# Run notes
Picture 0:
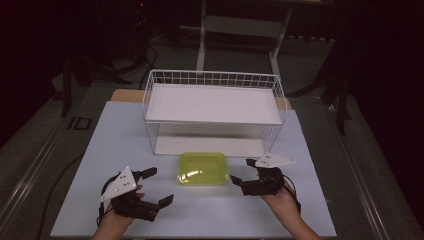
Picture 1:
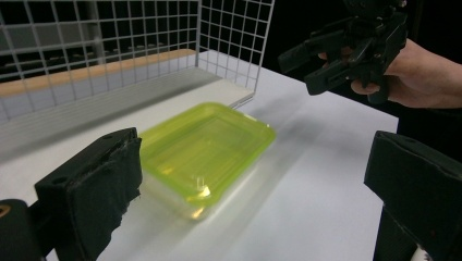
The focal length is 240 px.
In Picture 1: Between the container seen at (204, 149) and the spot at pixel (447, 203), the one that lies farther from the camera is the container seen at (204, 149).
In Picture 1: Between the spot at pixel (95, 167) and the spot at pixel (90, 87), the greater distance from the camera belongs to the spot at pixel (90, 87).
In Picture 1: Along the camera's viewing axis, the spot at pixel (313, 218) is 25 cm out.
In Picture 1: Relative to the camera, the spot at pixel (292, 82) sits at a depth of 57 cm.
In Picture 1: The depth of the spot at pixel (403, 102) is 31 cm.
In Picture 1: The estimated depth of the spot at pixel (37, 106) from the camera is 32 cm.
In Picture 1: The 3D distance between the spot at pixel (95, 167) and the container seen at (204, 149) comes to 23 cm.
